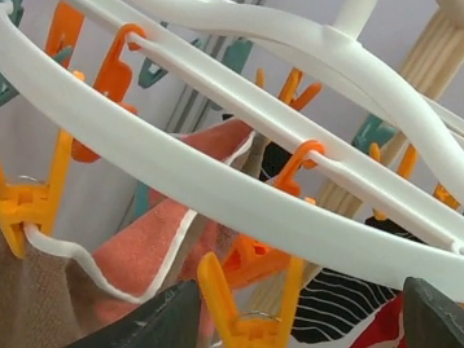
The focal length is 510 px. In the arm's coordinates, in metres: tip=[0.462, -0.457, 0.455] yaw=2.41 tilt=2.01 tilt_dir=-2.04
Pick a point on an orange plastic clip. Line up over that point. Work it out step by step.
Orange plastic clip: at (253, 330)
Where the gripper would land: (298, 292)
Gap right in the image ≈ -0.003 m
Gap up in the image ≈ 0.018 m (measured in the arm's xy plane; from this camera angle, the point appears below the landing spot)
Image right, in the arm's axes = (cos(yaw), sin(yaw)) = (cos(2.41), sin(2.41)) = (-0.744, 0.668)
Image up, in the arm's axes = (-sin(yaw), cos(yaw)) = (-0.668, -0.744)
Move = gap right · image right + gap up · image up = -0.003 · (-0.744, 0.668) + 0.018 · (-0.668, -0.744) = (-0.010, -0.015) m
Goal = tip + move = (0.462, -0.457) + (-0.010, -0.015) = (0.452, -0.472) m
Length of the move = √((-0.010)² + (-0.015)²) = 0.018 m
Already lined up (within 0.02 m)? 0.018 < 0.02, so yes
